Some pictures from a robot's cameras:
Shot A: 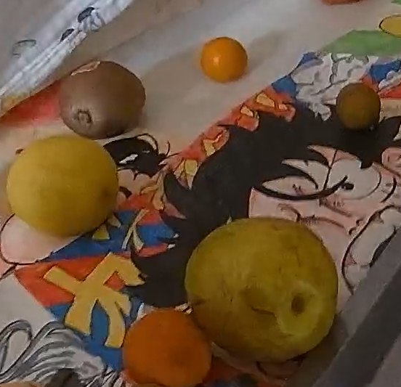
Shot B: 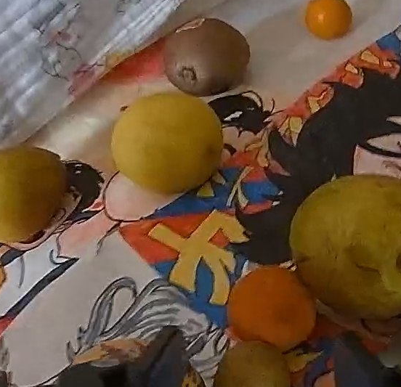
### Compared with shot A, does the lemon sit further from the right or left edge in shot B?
Left.

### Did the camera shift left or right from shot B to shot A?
Right.

